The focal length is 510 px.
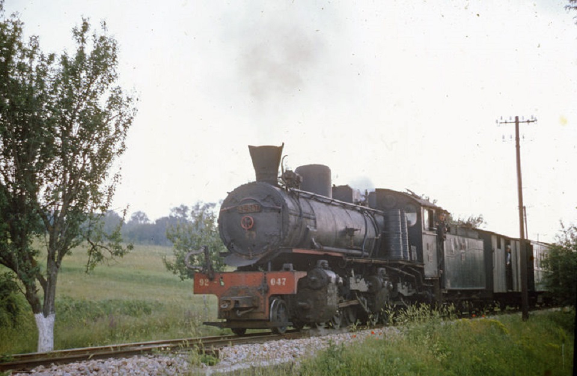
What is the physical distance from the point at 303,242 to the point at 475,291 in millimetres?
12514

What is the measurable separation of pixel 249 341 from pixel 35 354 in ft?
12.8

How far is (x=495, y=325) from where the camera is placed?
12.7 meters

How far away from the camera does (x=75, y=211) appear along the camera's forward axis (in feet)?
40.3

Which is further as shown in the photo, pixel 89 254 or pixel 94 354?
pixel 89 254

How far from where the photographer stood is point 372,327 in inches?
533

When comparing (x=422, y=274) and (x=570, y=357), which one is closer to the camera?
(x=570, y=357)

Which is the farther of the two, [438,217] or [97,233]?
[438,217]

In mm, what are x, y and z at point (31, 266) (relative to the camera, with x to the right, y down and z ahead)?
(-5772, 1775, 11367)

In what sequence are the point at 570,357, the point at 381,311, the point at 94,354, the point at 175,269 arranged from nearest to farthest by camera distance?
1. the point at 94,354
2. the point at 570,357
3. the point at 381,311
4. the point at 175,269

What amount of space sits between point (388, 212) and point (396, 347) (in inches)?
310

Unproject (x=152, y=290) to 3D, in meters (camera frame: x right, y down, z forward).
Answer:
(-9.68, 7.29, 36.00)

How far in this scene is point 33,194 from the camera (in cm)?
1154

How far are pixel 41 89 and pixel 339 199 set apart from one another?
8685 millimetres

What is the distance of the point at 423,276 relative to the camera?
16469 millimetres

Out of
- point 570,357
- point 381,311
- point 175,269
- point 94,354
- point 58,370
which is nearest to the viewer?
point 58,370

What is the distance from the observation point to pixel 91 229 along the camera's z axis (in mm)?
12594

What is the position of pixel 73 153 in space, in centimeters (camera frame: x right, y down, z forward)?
(-520, -84, 1224)

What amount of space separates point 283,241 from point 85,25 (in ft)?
24.9

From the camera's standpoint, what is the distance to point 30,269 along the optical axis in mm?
11211

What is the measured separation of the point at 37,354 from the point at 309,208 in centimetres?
649

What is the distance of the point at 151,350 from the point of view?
916 centimetres

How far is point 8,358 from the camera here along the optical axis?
316 inches
